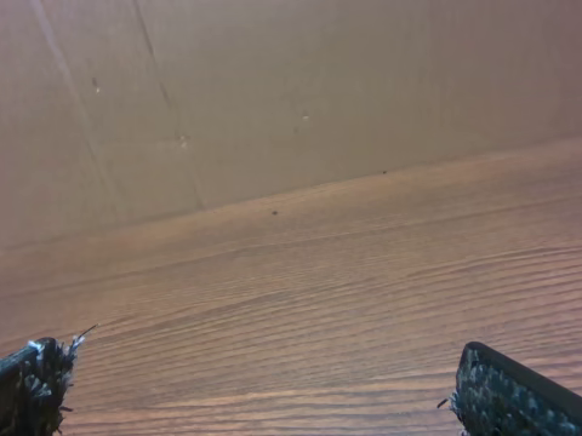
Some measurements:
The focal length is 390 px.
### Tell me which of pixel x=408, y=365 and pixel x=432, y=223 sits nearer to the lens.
pixel x=408, y=365

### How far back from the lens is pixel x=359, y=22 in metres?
0.527

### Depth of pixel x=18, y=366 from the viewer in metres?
0.072

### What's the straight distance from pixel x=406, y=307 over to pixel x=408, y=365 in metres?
0.064

